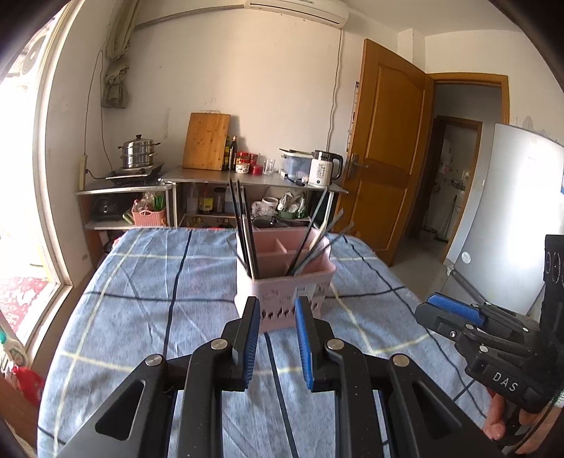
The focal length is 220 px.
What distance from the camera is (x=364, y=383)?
57 millimetres

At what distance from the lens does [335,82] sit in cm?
138.4

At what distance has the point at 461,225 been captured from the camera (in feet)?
6.683

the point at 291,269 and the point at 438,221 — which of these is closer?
the point at 291,269

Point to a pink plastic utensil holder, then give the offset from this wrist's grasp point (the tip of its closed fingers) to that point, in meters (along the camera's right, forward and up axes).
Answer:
[282, 296], offset (0.005, 0.193, -0.041)

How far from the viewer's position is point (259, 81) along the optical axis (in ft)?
4.254

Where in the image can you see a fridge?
[511,211]

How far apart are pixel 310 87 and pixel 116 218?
5.766 feet

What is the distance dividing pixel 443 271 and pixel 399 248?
0.698m

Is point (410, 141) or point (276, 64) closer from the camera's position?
point (276, 64)

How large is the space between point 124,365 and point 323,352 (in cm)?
31.3

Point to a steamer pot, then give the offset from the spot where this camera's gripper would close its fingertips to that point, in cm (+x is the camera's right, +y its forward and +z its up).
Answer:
[138, 152], offset (-90.7, 94.6, 64.2)

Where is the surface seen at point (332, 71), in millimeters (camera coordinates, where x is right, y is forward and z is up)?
(438, 1324, 1458)

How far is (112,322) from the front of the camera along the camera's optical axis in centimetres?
27.8

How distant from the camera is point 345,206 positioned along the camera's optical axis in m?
1.570

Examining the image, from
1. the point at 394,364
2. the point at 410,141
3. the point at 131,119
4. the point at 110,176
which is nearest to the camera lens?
the point at 394,364

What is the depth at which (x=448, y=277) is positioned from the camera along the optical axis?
2.758ft

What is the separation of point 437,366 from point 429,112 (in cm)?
196.5

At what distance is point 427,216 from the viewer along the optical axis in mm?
2919

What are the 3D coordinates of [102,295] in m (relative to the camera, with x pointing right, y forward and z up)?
(-0.357, 0.319, -0.099)

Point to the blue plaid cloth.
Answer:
(159, 317)
